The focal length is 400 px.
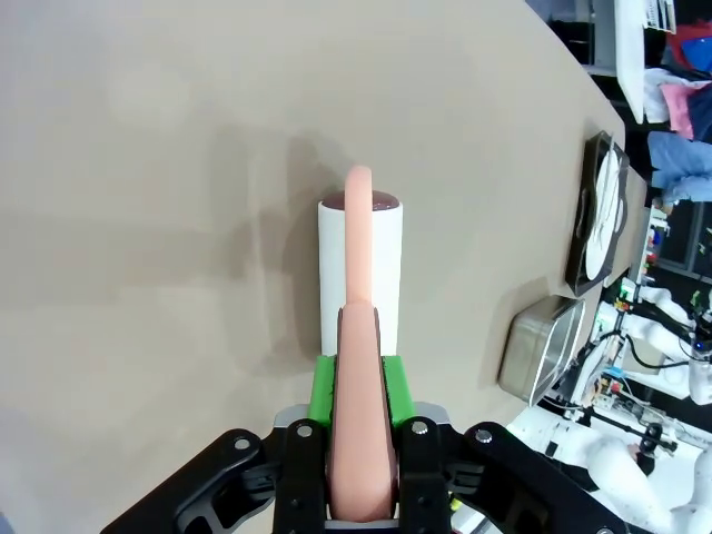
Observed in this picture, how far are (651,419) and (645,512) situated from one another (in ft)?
13.313

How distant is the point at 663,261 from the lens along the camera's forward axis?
3.473 metres

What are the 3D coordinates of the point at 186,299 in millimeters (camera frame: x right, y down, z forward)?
(-79, 13, 178)

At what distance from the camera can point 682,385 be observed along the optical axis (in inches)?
120.35

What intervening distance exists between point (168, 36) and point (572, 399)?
7.166 feet

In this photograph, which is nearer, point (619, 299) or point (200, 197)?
point (200, 197)

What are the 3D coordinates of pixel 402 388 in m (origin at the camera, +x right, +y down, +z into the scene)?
(0.015, 0.037, 0.126)

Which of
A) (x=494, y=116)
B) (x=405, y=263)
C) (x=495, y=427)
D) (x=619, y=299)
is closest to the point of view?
(x=495, y=427)

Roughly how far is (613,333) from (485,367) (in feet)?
5.597

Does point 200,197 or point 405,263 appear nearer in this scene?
point 200,197

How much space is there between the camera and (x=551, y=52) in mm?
395

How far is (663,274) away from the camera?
3472mm

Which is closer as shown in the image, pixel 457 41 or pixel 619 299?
pixel 457 41

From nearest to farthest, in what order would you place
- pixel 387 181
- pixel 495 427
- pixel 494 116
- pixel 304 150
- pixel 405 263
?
pixel 495 427, pixel 304 150, pixel 387 181, pixel 405 263, pixel 494 116

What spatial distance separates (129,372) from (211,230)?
0.078m

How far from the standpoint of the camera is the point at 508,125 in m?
0.350

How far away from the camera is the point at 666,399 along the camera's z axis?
3519 millimetres

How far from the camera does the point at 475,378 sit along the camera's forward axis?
0.445 metres

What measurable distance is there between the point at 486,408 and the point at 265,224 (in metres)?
0.433

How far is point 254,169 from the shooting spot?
18.6 centimetres

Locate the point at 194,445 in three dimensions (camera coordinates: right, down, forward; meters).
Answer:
(-0.090, 0.096, 0.199)

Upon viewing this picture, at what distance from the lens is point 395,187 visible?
0.851 ft

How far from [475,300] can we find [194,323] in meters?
0.283
